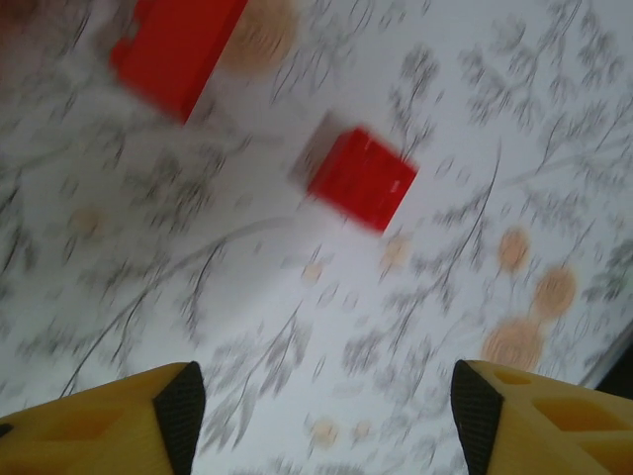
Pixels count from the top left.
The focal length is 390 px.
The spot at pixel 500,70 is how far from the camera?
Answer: 181 millimetres
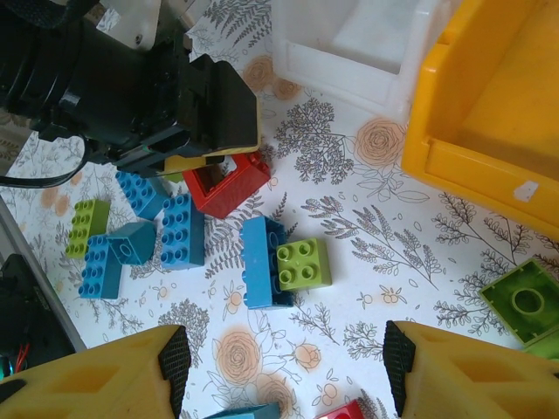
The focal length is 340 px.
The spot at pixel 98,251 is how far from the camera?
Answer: 335 millimetres
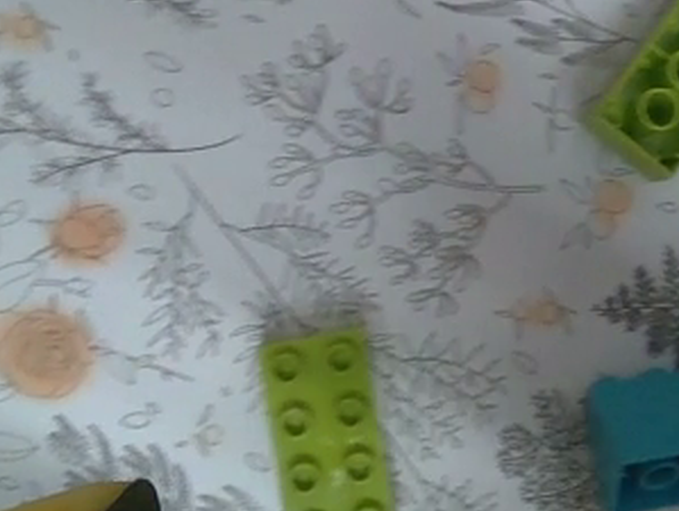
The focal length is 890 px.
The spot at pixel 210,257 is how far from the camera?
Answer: 284 millimetres
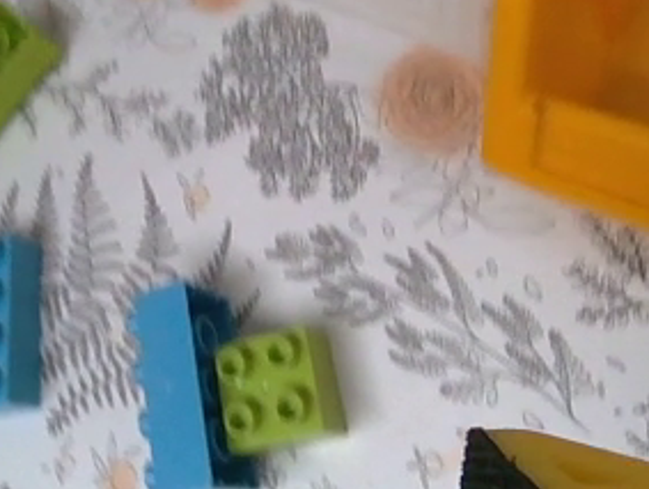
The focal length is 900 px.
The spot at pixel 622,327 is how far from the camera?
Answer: 262 millimetres
